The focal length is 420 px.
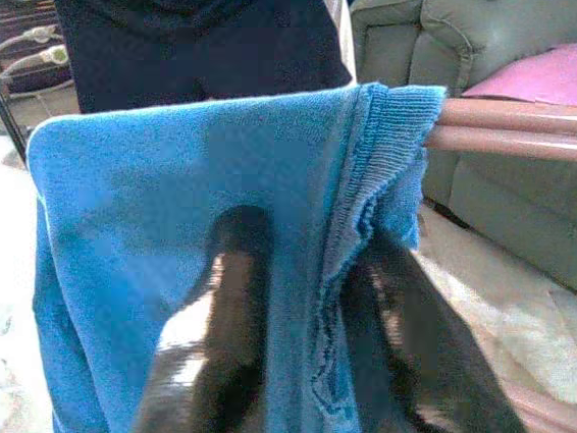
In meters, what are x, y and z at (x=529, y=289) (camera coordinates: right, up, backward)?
(0.581, -0.177, -0.999)

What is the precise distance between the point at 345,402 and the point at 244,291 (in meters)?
0.044

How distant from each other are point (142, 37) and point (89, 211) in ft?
1.902

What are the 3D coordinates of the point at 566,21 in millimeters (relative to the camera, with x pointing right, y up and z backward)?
(683, 480, -1003)

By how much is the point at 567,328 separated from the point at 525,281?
5.27 inches

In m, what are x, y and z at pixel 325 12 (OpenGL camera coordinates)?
(0.054, 0.303, -0.596)

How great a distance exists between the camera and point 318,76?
638mm

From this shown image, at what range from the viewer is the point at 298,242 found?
0.096 meters

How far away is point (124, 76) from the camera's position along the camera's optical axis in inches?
25.44

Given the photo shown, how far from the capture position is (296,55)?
615 mm

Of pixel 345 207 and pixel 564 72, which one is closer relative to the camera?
pixel 345 207

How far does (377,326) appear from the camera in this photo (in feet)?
0.211

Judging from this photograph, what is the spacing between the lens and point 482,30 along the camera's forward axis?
0.865 metres

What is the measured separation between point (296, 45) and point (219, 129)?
56.2 cm

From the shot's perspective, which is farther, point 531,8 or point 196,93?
point 531,8

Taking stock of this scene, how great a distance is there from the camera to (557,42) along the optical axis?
1.011m

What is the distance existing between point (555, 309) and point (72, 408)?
107.8 cm

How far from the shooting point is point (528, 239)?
3.168 feet

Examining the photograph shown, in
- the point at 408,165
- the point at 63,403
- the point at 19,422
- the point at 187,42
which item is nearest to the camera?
the point at 408,165

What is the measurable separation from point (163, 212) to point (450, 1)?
1012 mm

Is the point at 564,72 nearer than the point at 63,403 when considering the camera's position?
No

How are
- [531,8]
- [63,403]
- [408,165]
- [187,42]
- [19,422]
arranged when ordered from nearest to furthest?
[408,165]
[63,403]
[187,42]
[19,422]
[531,8]

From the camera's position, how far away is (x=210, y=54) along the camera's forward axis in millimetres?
609
